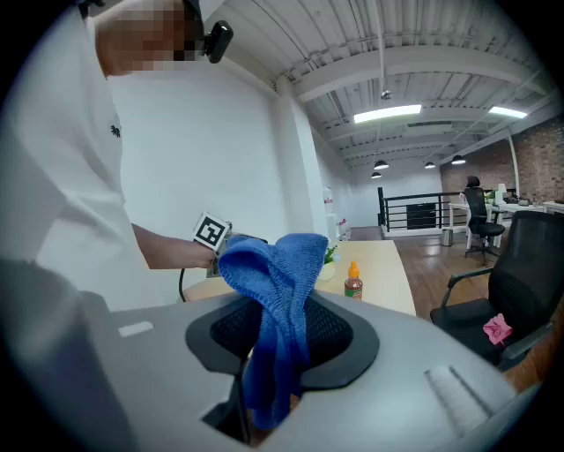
Prompt: Tell me the distance from the viewpoint to the surface at (x=378, y=286). Use m.
Response: About 0.43 m

Prompt: How far would I have to move to get from the surface at (x=391, y=182) to the surface at (x=315, y=207) in a straight line (m)?
Response: About 5.26 m

Prompt: Between the surface at (x=256, y=101) and the surface at (x=195, y=126), what's the distance (m)?
Response: About 0.91 m

Prompt: Please report the distance between the lens and the surface at (x=256, y=101). Use m.
Response: About 1.18 m

Prompt: Which one's further back, the surface at (x=307, y=111) or the surface at (x=315, y=207)?
Response: The surface at (x=307, y=111)

Prompt: The surface at (x=290, y=154) vs the surface at (x=391, y=182): is the first one nearer the camera? Return a boolean.
Response: True

Prompt: Range to the surface at (x=195, y=126) (m)?
Response: About 0.69 m

